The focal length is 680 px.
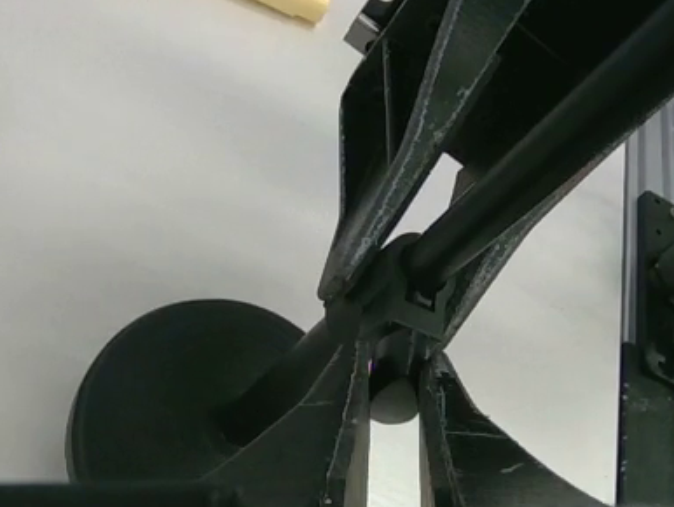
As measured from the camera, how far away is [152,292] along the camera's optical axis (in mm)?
368

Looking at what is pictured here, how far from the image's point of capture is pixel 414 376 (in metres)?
0.145

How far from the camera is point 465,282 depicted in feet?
0.535

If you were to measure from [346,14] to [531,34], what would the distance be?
41.3 cm

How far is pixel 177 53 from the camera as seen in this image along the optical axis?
1.543 feet

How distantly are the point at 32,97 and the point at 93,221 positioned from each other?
3.51 inches

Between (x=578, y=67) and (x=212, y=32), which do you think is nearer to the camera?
(x=578, y=67)

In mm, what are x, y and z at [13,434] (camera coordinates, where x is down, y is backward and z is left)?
(79, -304, 141)

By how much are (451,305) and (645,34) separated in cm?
7.9

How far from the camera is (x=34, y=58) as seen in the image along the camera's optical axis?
421 millimetres

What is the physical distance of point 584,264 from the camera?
521 mm

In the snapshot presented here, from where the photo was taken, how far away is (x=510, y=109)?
0.199 metres

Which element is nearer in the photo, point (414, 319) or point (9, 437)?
point (414, 319)

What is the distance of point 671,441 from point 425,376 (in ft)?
1.329

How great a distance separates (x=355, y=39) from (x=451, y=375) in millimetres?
125

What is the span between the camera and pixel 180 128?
436mm

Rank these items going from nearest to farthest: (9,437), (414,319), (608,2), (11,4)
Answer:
(414,319) → (608,2) → (9,437) → (11,4)

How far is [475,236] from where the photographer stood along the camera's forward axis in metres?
0.139

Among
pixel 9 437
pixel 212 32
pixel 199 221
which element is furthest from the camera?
pixel 212 32

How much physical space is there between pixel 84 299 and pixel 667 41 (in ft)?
1.026

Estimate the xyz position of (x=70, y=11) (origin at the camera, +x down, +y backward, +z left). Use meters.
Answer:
(-0.154, -0.453, 0.169)

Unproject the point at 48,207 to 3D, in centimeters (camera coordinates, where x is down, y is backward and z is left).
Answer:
(-2.4, -37.2, 15.2)

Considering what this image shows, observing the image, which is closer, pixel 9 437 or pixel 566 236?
pixel 9 437
